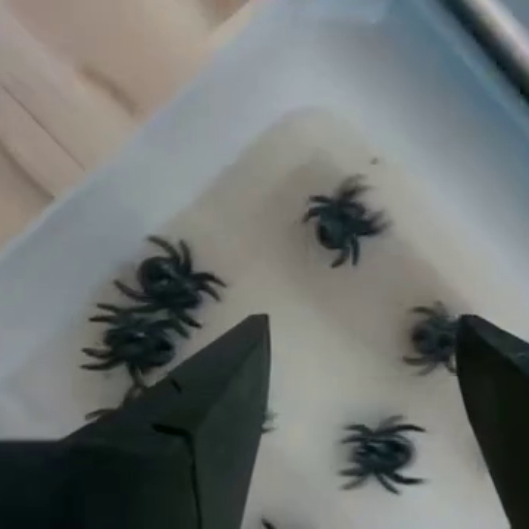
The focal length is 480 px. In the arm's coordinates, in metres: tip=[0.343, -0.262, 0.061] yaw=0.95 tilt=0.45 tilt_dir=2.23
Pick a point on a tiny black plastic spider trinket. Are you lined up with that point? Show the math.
Tiny black plastic spider trinket: at (435, 329)
Going straight down, the gripper lands at: (331, 325)
Offset right in the picture ≈ 0.038 m
Offset up in the picture ≈ -0.002 m
Picture right, in the arm's axes = (cos(yaw), sin(yaw)) = (cos(0.95), sin(0.95)) = (0.582, 0.813)
Picture up, in the arm's axes = (-sin(yaw), cos(yaw)) = (-0.813, 0.582)
Move = offset right · picture right + offset up · picture up = 0.038 · (0.582, 0.813) + (-0.002) · (-0.813, 0.582) = (0.024, 0.030) m
Target = tip + move = (0.343, -0.262) + (0.024, 0.030) = (0.367, -0.232) m
Distance to move = √(0.024² + 0.030²) = 0.038 m
Lined up (within 0.02 m)? 0.038 ≥ 0.02, so no
